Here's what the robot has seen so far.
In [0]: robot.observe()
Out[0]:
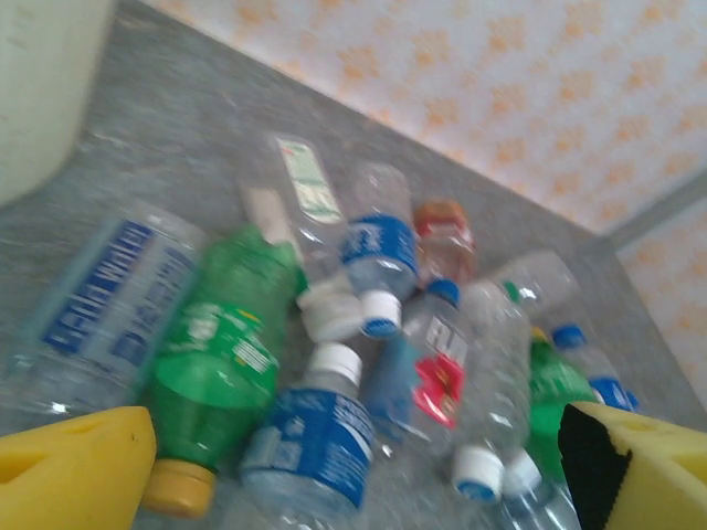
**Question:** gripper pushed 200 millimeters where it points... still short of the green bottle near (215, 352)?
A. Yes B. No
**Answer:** B

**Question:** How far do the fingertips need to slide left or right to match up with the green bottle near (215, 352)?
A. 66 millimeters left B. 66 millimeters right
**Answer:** A

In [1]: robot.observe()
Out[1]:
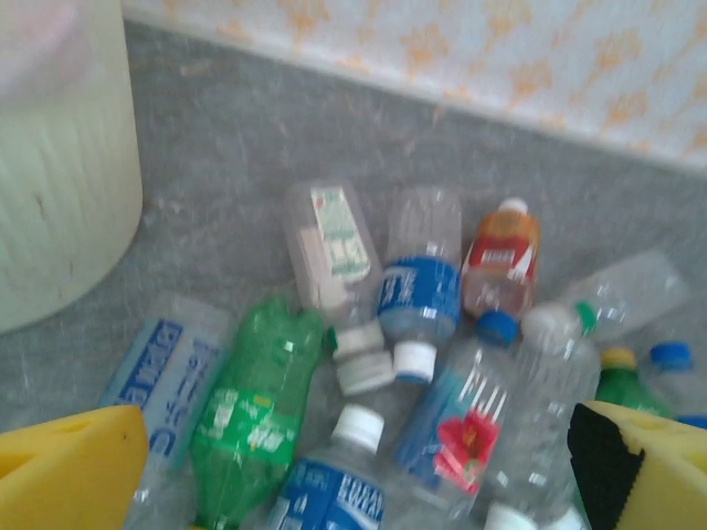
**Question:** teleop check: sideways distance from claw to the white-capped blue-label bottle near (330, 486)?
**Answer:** 12 millimeters left

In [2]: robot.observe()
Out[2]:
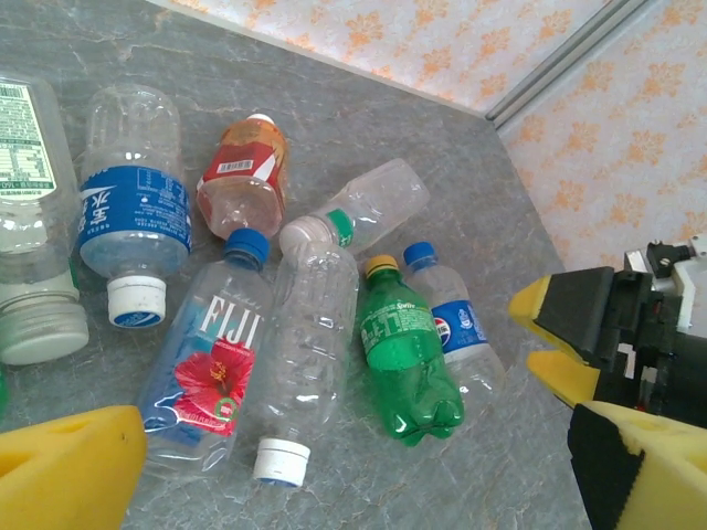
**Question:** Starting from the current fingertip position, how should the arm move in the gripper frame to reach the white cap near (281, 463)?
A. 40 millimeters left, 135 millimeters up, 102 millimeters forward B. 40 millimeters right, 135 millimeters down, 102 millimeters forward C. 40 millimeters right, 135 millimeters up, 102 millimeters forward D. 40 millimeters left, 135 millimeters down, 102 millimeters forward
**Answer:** D

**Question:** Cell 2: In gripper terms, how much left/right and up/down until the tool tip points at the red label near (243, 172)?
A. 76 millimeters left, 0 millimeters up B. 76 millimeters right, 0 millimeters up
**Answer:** A

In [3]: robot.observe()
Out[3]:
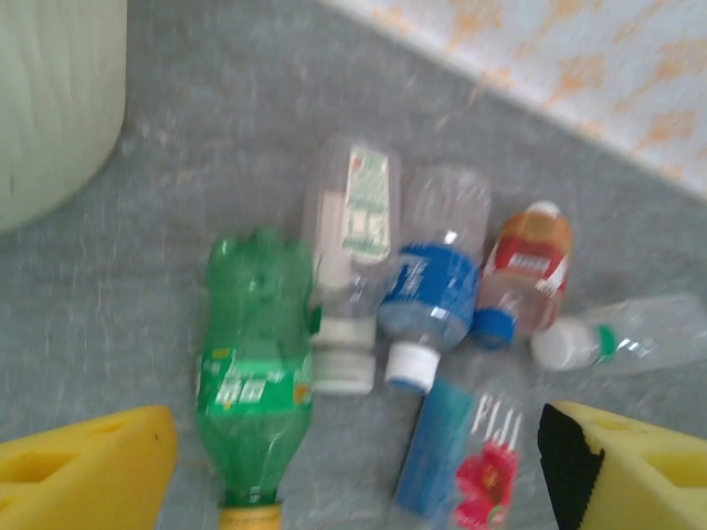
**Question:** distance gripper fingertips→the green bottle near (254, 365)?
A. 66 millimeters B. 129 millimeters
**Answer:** B

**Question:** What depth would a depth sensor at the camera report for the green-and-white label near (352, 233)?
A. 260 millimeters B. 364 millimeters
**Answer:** A

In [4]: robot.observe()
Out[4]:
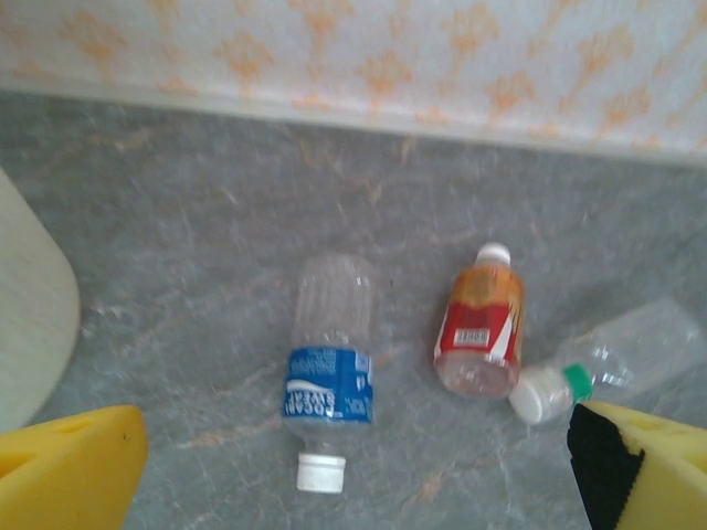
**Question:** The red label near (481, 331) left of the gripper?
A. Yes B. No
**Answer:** B

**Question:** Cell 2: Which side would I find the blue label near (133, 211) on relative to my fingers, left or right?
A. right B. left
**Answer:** B

